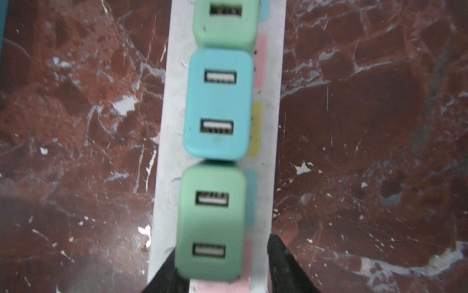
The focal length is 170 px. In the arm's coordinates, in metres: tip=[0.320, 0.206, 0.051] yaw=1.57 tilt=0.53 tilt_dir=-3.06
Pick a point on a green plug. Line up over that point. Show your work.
Green plug: at (211, 223)
Spot straight below the gripper: (225, 242)
Gap right in the image ≈ -0.003 m
Gap up in the image ≈ 0.022 m
Image right, in the arm's axes = (cos(yaw), sin(yaw)) = (cos(1.57), sin(1.57)) = (0.001, 1.000)
Image up, in the arm's axes = (-sin(yaw), cos(yaw)) = (-1.000, 0.001)
Move = gap right × image right + gap up × image up = -0.003 × (0.001, 1.000) + 0.022 × (-1.000, 0.001) = (-0.022, -0.003) m
New position = tip + move = (0.320, 0.206) + (-0.022, -0.003) = (0.298, 0.203) m
Length of the move = √((-0.022)² + (-0.003)²) = 0.022 m
Lined up before the move (within 0.02 m)? 0.022 ≥ 0.02, so no
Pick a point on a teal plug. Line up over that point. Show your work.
Teal plug: at (219, 104)
Spot straight below the gripper: (225, 242)
Gap right in the image ≈ 0.000 m
Gap up in the image ≈ 0.064 m
Image right, in the arm's axes = (cos(yaw), sin(yaw)) = (cos(1.57), sin(1.57)) = (0.001, 1.000)
Image up, in the arm's axes = (-sin(yaw), cos(yaw)) = (-1.000, 0.001)
Move = gap right × image right + gap up × image up = 0.000 × (0.001, 1.000) + 0.064 × (-1.000, 0.001) = (-0.064, 0.000) m
New position = tip + move = (0.320, 0.206) + (-0.064, 0.000) = (0.256, 0.206) m
Length of the move = √((-0.064)² + 0.000²) = 0.064 m
Lined up before the move (within 0.02 m)? 0.064 ≥ 0.02, so no
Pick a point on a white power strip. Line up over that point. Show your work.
White power strip: at (164, 177)
Spot straight below the gripper: (225, 242)
Gap right in the image ≈ -0.040 m
Gap up in the image ≈ 0.033 m
Image right, in the arm's axes = (cos(yaw), sin(yaw)) = (cos(1.57), sin(1.57)) = (0.001, 1.000)
Image up, in the arm's axes = (-sin(yaw), cos(yaw)) = (-1.000, 0.001)
Move = gap right × image right + gap up × image up = -0.040 × (0.001, 1.000) + 0.033 × (-1.000, 0.001) = (-0.033, -0.040) m
New position = tip + move = (0.320, 0.206) + (-0.033, -0.040) = (0.287, 0.166) m
Length of the move = √((-0.033)² + (-0.040)²) = 0.052 m
Lined up before the move (within 0.02 m)? 0.052 ≥ 0.02, so no
